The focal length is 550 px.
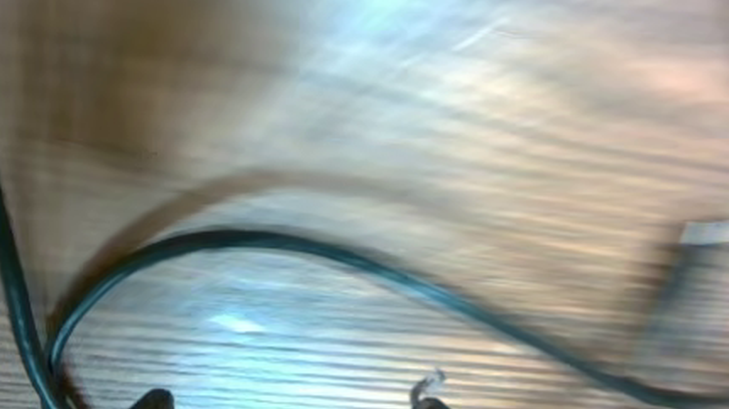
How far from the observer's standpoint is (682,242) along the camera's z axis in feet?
0.530

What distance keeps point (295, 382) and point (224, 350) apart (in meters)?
0.022

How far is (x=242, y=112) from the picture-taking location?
0.122m

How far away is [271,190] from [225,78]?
0.028m

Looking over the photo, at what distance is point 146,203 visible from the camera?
124 millimetres

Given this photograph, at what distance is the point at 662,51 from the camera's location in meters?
0.141

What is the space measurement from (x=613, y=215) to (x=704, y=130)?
0.099 ft

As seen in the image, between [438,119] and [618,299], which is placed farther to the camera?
[618,299]

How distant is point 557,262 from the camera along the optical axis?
0.507ft

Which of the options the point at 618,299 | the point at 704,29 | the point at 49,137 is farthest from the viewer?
the point at 618,299

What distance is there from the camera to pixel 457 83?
132 mm

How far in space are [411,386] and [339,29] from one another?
9.9 centimetres

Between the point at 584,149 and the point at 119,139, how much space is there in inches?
4.42

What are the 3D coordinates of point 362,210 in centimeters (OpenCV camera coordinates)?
(-0.1, 0.2, 13.7)

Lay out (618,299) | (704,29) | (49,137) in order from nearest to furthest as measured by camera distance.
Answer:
(49,137), (704,29), (618,299)

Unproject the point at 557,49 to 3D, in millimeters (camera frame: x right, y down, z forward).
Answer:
(44, -36, 134)

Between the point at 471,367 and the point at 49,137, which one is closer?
the point at 49,137

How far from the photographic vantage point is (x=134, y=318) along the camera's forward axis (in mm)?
132

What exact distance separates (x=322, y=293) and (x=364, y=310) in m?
0.013

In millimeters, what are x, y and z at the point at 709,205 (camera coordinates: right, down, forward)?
(92, 0, 159)

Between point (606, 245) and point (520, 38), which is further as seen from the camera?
point (606, 245)

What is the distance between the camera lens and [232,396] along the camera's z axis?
0.479 ft

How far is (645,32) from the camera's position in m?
0.138
